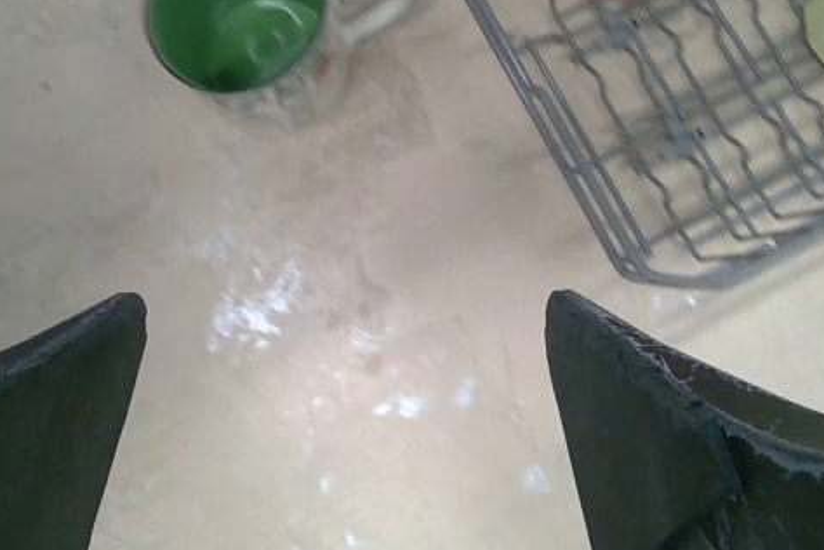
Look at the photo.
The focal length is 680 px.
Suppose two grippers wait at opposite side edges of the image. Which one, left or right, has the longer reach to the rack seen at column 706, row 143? left
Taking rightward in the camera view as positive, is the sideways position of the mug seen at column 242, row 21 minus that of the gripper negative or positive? negative
